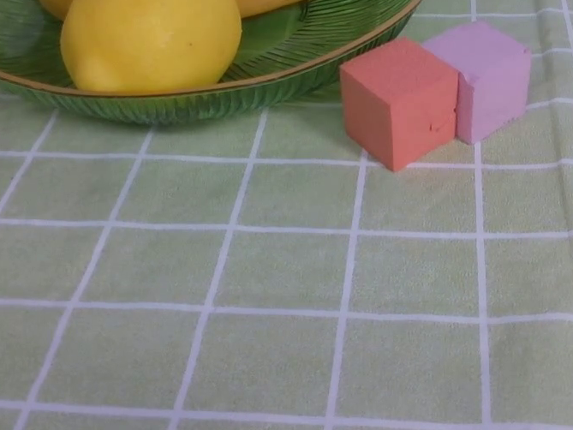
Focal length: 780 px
[request] To set a block down between the orange block at pixel (399,86) and the lemon in the image, which side of the lemon should it go on, left or right? Format: JSON
[reply] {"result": "right"}
[request] If you listed the objects in the order a Hebrew reader scans a line, which comes last, the lemon or the orange block at pixel (399,86)? Format: JSON
[reply] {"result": "the lemon"}
[request] If a hook dragged the pink block at pixel (472,47) horizontally until it lined up with the picture's centre, would it move right or left? Format: JSON
[reply] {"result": "left"}
